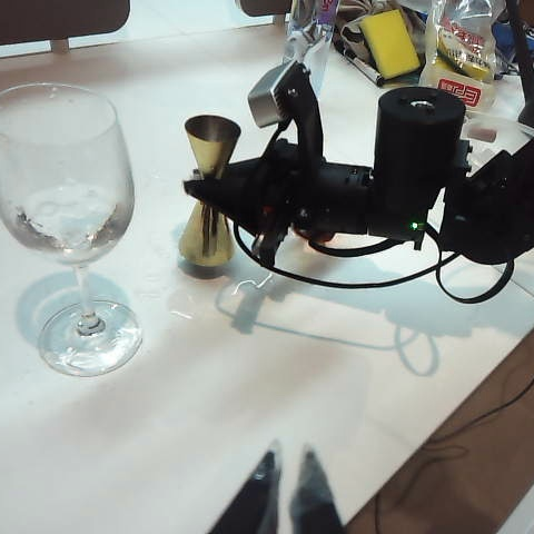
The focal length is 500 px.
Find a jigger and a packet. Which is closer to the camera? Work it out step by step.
Jigger: at (207, 244), depth: about 45.2 cm
Packet: at (461, 63), depth: about 80.9 cm
Depths: 45.2 < 80.9
Closer to the camera: jigger
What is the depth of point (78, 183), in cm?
27.7
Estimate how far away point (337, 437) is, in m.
0.395
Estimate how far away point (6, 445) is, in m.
0.336
